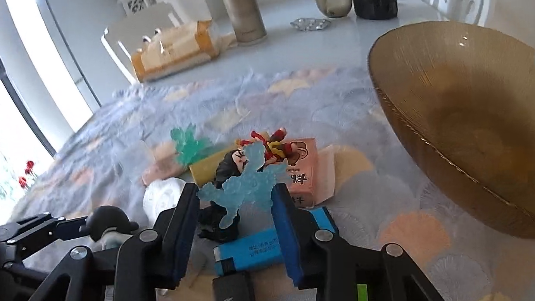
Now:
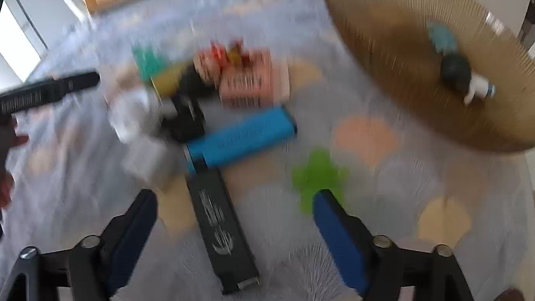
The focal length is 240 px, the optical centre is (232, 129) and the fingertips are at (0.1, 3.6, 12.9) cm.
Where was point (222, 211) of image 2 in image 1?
out of view
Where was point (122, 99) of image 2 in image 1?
[157, 183]
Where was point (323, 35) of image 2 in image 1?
[373, 114]
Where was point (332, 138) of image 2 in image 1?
[376, 240]
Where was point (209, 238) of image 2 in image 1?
out of view
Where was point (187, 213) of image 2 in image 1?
out of view
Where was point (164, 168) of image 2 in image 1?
[191, 266]
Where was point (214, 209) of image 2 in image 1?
out of view
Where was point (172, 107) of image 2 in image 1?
[207, 200]
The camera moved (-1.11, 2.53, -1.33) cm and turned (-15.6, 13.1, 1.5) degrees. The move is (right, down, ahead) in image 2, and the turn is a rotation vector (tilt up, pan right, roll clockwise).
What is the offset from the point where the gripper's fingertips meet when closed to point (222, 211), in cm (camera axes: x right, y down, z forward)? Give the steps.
In image 1: out of view, so can't triangulate
Depth by eye ≈ 14.0 cm
Right of the camera ≈ -0.6 cm
Down from the camera ≈ 5.0 cm
Offset = (right, down, depth) - fingertips = (-0.6, 5.0, 14.0) - (0.1, 3.6, 12.9) = (-0.7, 1.4, 1.1) cm
If I closed now, would that point be between the fingertips? maybe
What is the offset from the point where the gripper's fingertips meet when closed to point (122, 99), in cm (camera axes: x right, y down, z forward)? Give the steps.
In image 1: (157, 183)
Lens distortion: too large to triangulate
Depth by eye ≈ 20.4 cm
Right of the camera ≈ -10.2 cm
Down from the camera ≈ -2.8 cm
Offset = (right, down, depth) - fingertips = (-10.2, -2.8, 20.4) - (0.1, 3.6, 12.9) = (-10.3, -6.4, 7.5) cm
If I closed now, would that point be between the fingertips? no
